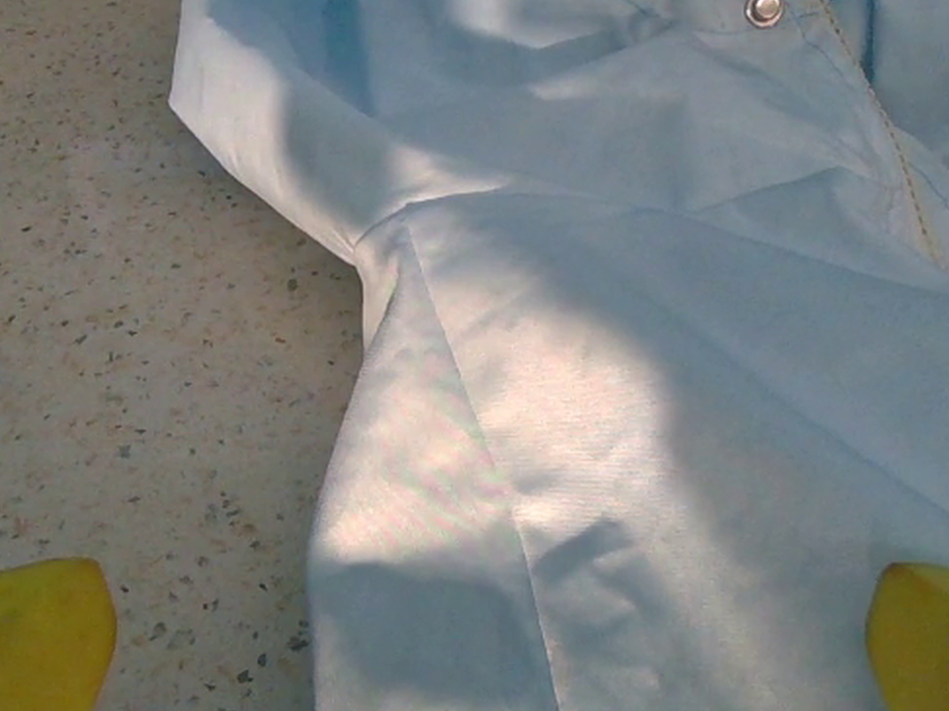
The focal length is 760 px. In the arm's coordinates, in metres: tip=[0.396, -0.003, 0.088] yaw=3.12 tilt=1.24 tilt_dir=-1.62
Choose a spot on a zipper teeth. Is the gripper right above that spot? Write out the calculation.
Zipper teeth: pixel (908, 178)
Going straight down, the gripper lands at: (473, 690)
Gap right in the image ≈ 0.109 m
Gap up in the image ≈ 0.123 m
Image right, in the arm's axes = (cos(yaw), sin(yaw)) = (cos(3.12), sin(3.12)) = (-1.000, 0.022)
Image up, in the arm's axes = (-sin(yaw), cos(yaw)) = (-0.022, -1.000)
Move = gap right × image right + gap up × image up = 0.109 × (-1.000, 0.022) + 0.123 × (-0.022, -1.000) = (-0.112, -0.121) m
Goal = tip + move = (0.396, -0.003) + (-0.112, -0.121) = (0.284, -0.124) m
Length of the move = √((-0.112)² + (-0.121)²) = 0.165 m
Lined up (within 0.02 m)? 0.165 ≥ 0.02, so no
